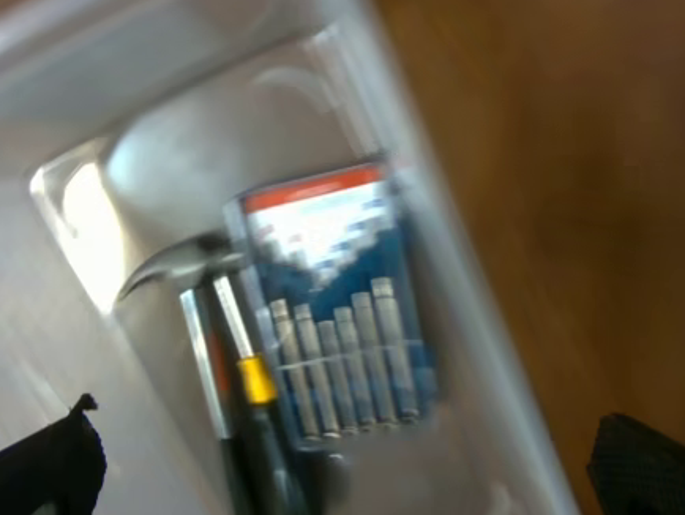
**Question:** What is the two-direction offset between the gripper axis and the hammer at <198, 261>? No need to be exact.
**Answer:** Left 7 centimeters, down 3 centimeters.

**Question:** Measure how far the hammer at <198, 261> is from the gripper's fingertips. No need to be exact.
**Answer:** 19 centimeters.

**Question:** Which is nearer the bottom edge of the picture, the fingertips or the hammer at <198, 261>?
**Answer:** The fingertips.

